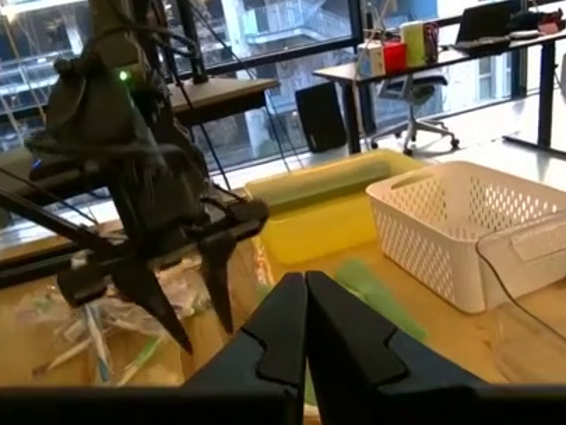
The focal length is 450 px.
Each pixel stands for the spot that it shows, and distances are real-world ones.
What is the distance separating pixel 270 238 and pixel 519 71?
13.337 feet

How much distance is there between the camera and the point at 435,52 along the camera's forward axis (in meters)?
2.49

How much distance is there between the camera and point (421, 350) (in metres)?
0.07

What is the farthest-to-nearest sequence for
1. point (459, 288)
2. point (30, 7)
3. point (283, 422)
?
1. point (30, 7)
2. point (459, 288)
3. point (283, 422)

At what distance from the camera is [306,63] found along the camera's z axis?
358.0cm

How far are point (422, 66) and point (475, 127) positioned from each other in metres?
1.55

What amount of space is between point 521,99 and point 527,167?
142.1 centimetres

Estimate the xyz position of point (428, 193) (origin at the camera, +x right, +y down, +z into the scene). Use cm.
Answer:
(18.5, -2.4, 58.8)

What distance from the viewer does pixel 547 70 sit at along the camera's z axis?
297.8 cm

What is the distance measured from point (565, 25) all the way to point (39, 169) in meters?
2.99

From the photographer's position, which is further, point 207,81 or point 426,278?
point 207,81

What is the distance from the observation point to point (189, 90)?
4.653 feet

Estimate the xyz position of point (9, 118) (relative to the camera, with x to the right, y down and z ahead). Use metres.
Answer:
(-2.062, -0.709, 3.319)

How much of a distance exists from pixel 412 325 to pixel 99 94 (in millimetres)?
319

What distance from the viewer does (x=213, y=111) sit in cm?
119.2

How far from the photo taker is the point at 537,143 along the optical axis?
3.21 metres

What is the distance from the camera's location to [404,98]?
3479 mm

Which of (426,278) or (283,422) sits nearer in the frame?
(283,422)

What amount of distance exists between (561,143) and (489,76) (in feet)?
3.31

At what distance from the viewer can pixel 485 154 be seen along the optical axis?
10.611 feet

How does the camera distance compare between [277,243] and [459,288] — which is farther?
[277,243]

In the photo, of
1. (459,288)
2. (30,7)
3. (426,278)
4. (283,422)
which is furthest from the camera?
(30,7)

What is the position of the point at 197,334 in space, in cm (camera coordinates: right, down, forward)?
(-9.2, 13.1, 48.5)
